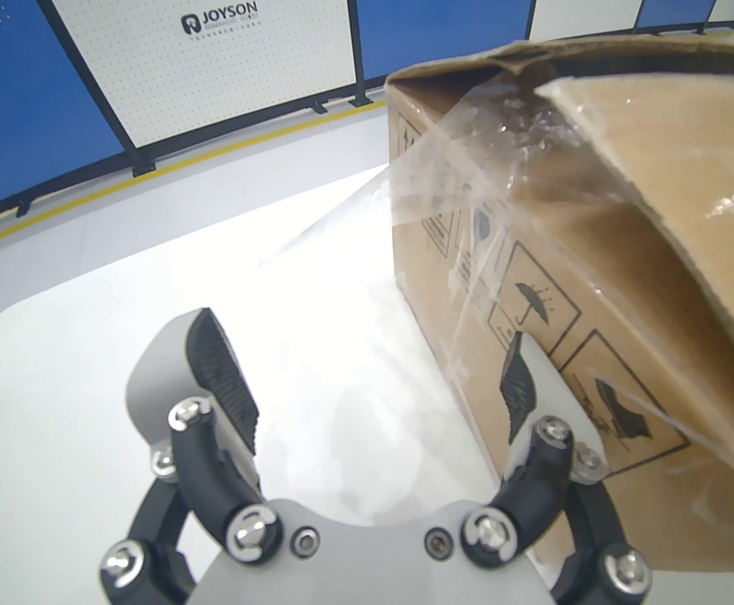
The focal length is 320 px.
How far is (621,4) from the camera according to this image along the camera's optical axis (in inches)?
99.96

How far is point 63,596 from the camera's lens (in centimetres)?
16.9

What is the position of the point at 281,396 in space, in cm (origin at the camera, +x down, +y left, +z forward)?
(7.3, 6.6, 24.2)

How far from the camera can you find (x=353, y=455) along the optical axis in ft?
0.685

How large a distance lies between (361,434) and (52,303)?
1.209ft

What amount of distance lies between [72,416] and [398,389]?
26.8 centimetres

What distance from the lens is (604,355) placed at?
0.086m

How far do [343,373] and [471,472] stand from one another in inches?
4.48

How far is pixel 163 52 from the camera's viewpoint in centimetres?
167.2

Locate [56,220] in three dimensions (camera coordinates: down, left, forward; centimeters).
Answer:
(-45.3, 171.3, 170.3)

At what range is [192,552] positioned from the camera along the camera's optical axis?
18.1 cm

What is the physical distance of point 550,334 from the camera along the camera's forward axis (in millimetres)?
105

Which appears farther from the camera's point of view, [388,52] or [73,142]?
[388,52]

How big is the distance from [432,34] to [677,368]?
284.7cm

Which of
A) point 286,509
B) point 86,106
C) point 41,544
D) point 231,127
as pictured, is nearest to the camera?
point 286,509

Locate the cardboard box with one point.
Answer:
[603,266]

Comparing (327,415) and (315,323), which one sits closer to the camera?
(327,415)

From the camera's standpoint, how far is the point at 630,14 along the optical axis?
8.627 feet
